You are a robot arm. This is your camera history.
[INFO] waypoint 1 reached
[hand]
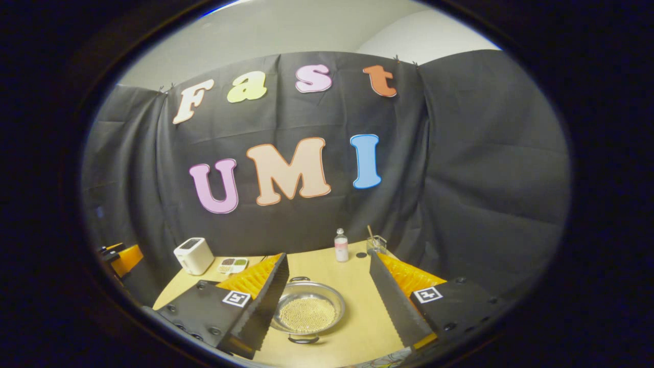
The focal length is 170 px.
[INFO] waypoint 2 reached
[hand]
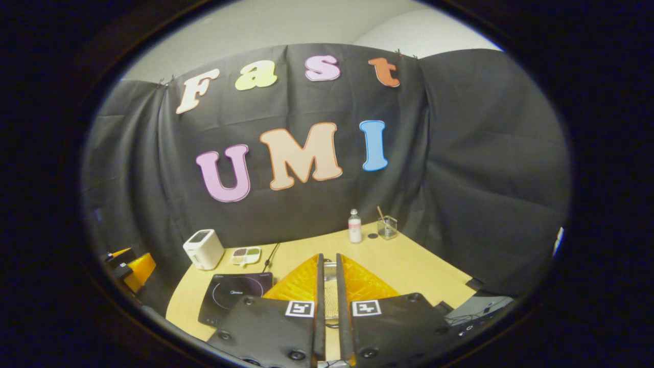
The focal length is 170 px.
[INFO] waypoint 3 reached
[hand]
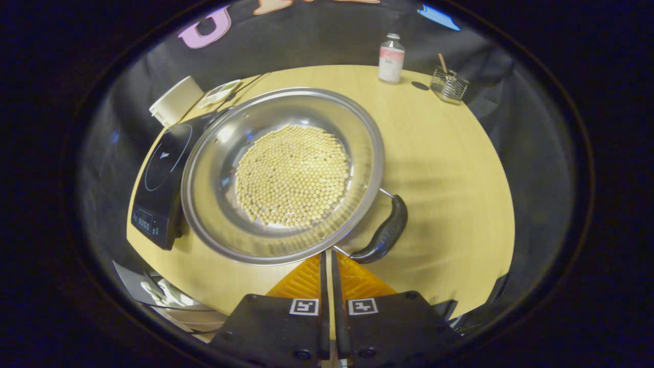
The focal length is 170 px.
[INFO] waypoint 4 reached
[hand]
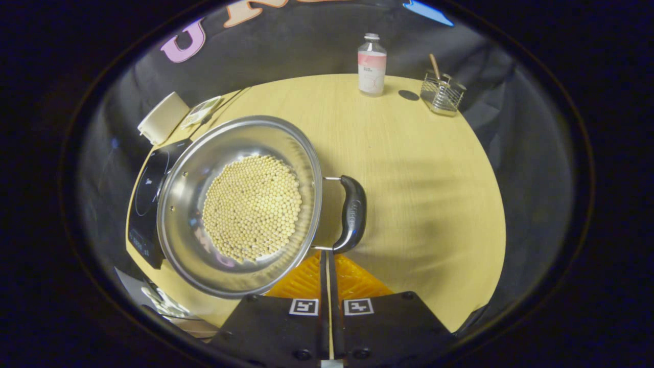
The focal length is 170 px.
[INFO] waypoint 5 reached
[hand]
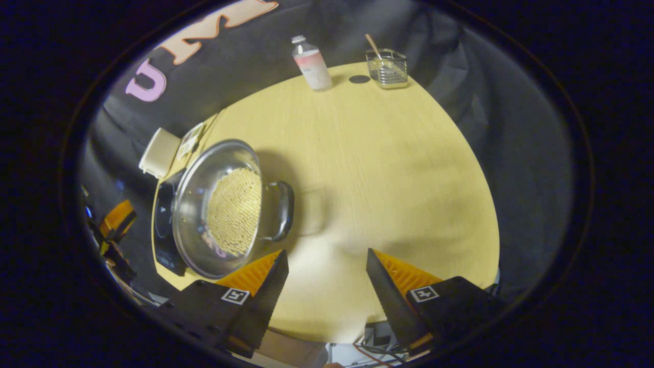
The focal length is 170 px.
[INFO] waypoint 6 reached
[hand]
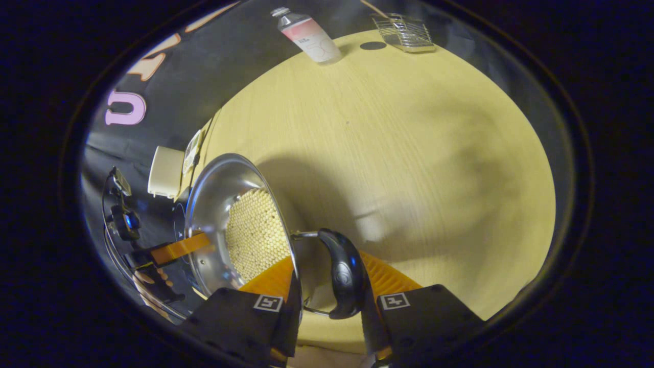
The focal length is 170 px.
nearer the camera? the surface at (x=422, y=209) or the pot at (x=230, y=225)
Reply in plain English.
Comparing the surface at (x=422, y=209) with the pot at (x=230, y=225), the nearer to the camera is the surface at (x=422, y=209).
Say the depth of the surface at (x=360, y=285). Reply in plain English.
The estimated depth of the surface at (x=360, y=285) from the camera is 8.3 cm.
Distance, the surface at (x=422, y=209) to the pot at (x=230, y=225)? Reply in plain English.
A straight line from the surface at (x=422, y=209) to the pot at (x=230, y=225) would be 28.9 cm long.
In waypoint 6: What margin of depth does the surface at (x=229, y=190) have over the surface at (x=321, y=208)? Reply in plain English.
The additional distance from the camera to the surface at (x=229, y=190), beyond the surface at (x=321, y=208), is 4.3 cm.
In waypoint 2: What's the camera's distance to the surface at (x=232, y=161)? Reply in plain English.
Along the camera's viewing axis, the surface at (x=232, y=161) is 67.0 cm out.
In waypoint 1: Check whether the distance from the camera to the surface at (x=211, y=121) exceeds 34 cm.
yes
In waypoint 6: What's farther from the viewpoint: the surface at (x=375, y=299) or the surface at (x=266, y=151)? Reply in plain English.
Of the surface at (x=375, y=299) and the surface at (x=266, y=151), the more distant from the viewpoint is the surface at (x=266, y=151).
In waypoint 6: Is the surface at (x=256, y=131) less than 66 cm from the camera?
yes
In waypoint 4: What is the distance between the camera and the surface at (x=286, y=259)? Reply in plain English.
Relative to the camera, the surface at (x=286, y=259) sits at a depth of 16.6 cm.
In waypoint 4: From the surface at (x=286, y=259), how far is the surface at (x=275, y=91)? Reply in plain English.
The surface at (x=286, y=259) and the surface at (x=275, y=91) sit about 47.8 cm from each other.
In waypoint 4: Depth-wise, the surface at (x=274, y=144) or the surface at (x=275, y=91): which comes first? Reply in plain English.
Comparing how far the surface at (x=274, y=144) and the surface at (x=275, y=91) are from the camera, the nearer is the surface at (x=274, y=144).
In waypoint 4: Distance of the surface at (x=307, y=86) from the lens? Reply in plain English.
Along the camera's viewing axis, the surface at (x=307, y=86) is 37.3 cm out.
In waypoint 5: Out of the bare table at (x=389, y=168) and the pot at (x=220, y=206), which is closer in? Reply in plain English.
Of the pot at (x=220, y=206) and the bare table at (x=389, y=168), the one nearer the lens is the bare table.
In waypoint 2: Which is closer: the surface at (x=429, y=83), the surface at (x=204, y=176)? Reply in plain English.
Of the surface at (x=429, y=83) and the surface at (x=204, y=176), the one in front from the camera's view is the surface at (x=204, y=176).
